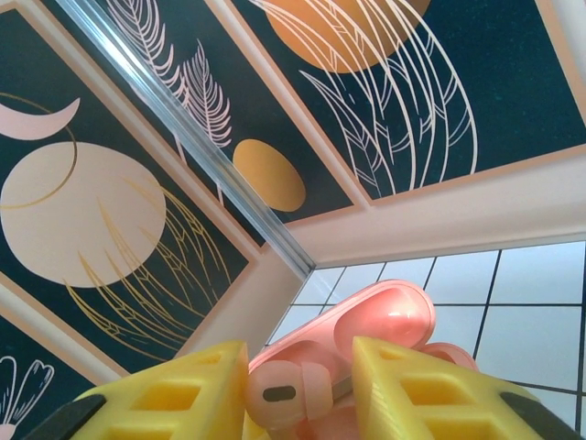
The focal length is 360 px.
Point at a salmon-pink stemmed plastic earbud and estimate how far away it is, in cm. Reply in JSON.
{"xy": [279, 392], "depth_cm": 8.6}
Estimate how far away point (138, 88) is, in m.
0.703
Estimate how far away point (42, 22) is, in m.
0.623
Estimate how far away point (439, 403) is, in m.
0.071
